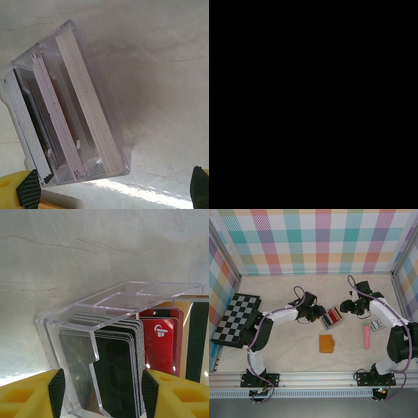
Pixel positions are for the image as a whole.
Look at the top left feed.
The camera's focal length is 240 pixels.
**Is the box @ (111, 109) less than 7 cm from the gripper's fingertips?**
no

